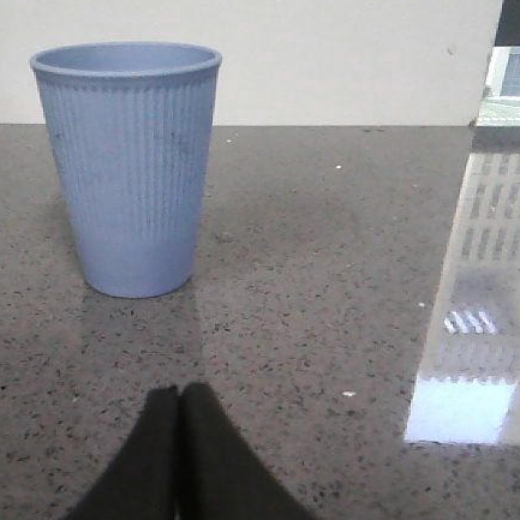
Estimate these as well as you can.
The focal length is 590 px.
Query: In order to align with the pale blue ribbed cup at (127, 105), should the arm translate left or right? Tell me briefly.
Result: Left for the pale blue ribbed cup at (127, 105).
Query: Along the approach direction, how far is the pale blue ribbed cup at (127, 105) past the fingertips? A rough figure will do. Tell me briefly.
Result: Estimated 5 in.
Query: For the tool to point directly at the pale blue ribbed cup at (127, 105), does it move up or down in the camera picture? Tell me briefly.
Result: Camera frame says up.
